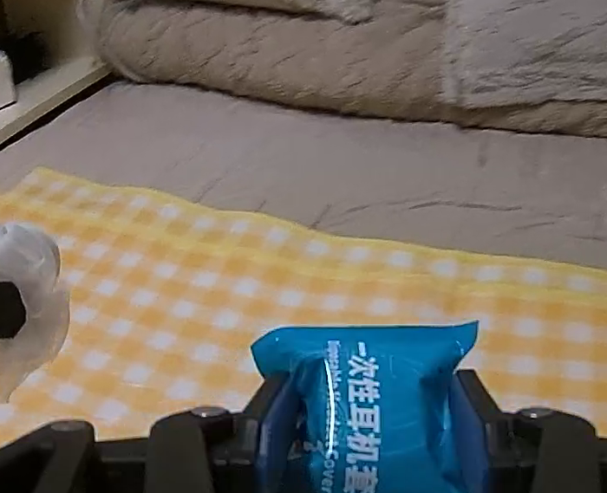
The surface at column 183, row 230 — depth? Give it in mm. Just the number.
610
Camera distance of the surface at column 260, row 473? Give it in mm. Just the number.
95
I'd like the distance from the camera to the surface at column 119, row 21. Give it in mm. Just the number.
908
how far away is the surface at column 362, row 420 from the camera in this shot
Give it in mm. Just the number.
122
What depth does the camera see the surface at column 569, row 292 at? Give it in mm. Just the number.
493
